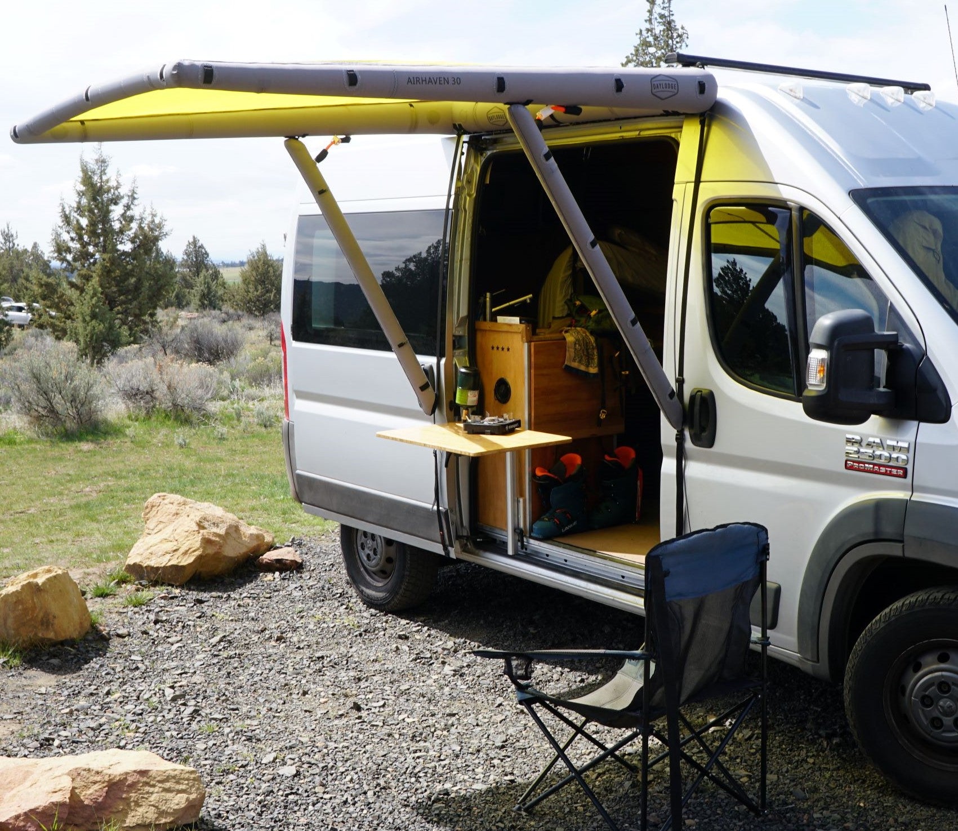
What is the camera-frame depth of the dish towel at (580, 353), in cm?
544.9
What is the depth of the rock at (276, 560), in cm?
719.9
